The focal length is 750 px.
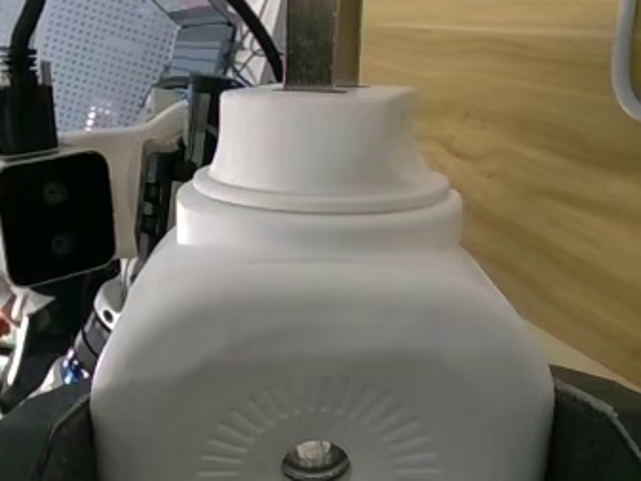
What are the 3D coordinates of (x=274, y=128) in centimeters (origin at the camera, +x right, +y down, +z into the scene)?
(-0.5, -1.3, 8.7)

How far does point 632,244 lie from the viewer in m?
0.328

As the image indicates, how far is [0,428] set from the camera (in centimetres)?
7.9

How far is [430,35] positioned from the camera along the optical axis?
1.694 feet

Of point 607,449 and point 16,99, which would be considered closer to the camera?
point 607,449

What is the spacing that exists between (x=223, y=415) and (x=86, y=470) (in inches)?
0.72

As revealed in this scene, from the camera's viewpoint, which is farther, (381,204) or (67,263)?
(67,263)

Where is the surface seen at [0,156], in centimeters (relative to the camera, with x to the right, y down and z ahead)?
(-10.5, -2.7, 23.9)

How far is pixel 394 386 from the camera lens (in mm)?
85

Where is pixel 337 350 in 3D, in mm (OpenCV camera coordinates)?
(2, 13, 83)

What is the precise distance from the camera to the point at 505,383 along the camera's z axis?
85 mm

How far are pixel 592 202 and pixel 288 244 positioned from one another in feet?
0.970

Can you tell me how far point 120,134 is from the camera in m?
0.265

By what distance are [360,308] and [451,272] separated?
12 millimetres

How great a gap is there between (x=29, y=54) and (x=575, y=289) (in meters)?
0.251

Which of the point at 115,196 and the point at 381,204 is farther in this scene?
the point at 115,196

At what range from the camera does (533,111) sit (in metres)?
0.406

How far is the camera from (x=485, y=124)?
0.439m

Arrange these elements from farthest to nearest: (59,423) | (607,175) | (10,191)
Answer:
1. (607,175)
2. (10,191)
3. (59,423)

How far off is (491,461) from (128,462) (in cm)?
4.3

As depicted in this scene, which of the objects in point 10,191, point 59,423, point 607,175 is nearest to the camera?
point 59,423

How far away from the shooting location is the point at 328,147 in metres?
0.087
